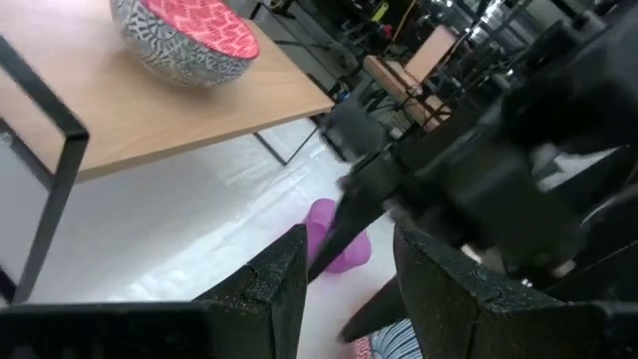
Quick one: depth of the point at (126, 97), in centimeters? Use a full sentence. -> In camera coordinates, the point at (126, 97) has a depth of 23.1 centimeters.
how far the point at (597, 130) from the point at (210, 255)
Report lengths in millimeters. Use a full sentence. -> The estimated distance from the point at (210, 255) to the point at (597, 130) is 361 millimeters.
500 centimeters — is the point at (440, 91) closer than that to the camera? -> yep
